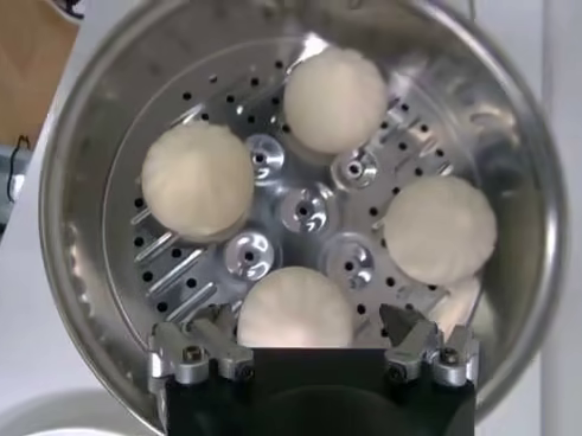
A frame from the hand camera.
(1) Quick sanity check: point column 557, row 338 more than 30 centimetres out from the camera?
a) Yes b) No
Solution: a)
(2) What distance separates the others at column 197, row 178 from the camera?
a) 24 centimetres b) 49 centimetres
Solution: a)
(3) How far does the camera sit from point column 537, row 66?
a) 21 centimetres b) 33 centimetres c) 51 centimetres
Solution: c)
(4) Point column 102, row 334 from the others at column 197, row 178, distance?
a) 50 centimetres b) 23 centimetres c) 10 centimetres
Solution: c)
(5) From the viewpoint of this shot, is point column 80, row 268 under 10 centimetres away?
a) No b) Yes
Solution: a)
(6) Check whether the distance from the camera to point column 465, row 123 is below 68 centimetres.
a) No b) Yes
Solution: b)
